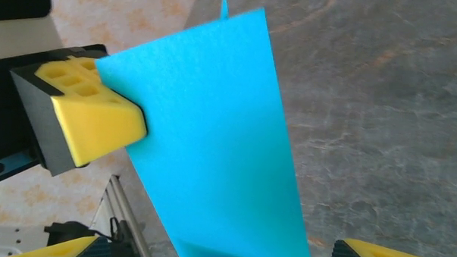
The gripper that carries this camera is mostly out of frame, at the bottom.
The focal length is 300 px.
the blue paper at column 214, row 165 in-plane end effector correction ... 3 mm left, then 8 mm up
forward gap from the fingertips along the gripper's axis to the blue paper at column 214, row 165 ... 40 mm
